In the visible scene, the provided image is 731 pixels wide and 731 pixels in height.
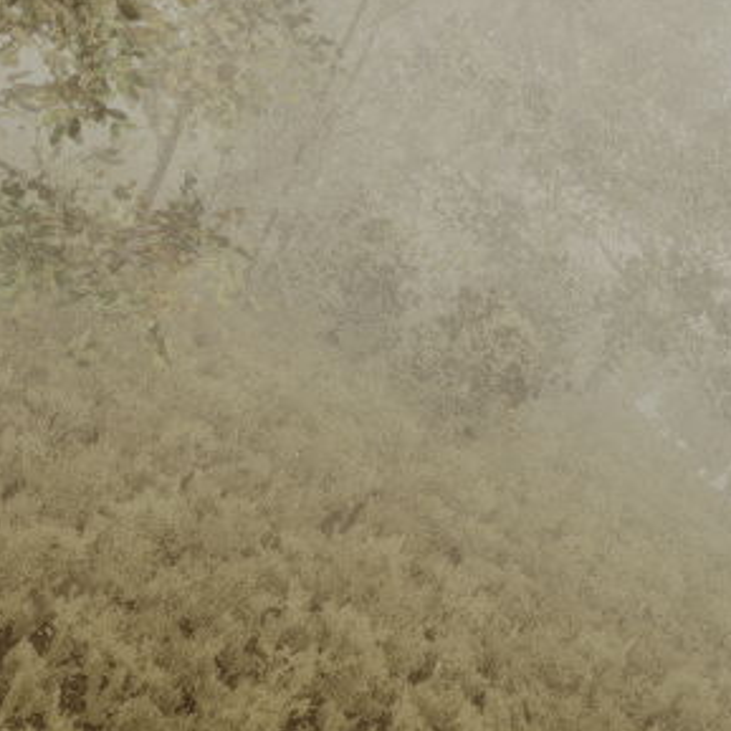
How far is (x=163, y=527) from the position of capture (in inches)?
303

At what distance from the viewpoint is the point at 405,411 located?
1289 centimetres

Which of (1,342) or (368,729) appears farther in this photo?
(1,342)

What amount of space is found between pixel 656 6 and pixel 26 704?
43.2 ft

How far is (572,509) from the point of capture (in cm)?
1223

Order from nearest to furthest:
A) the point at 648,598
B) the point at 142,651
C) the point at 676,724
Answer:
the point at 142,651, the point at 676,724, the point at 648,598

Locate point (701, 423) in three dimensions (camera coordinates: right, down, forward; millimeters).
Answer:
(8504, 1501, 19228)

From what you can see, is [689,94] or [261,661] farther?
[689,94]

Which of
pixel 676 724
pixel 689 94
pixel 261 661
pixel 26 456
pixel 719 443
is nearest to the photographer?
pixel 261 661

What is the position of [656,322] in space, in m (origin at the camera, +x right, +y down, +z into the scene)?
(5.57, -0.81, 14.65)

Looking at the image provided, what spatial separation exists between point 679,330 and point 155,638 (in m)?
10.6

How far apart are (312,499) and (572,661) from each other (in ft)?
11.0

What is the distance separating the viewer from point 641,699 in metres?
9.12

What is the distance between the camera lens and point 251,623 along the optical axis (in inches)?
293

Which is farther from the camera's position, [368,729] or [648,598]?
[648,598]

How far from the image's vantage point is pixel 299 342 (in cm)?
1362

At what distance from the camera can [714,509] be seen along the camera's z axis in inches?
637

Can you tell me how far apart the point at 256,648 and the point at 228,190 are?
623 cm

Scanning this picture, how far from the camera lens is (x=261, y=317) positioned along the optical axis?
1348 centimetres

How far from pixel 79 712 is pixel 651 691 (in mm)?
5933

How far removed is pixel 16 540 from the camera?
6512 millimetres

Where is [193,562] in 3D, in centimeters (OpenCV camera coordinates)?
(-139, 169, 756)

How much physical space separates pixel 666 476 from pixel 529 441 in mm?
3581
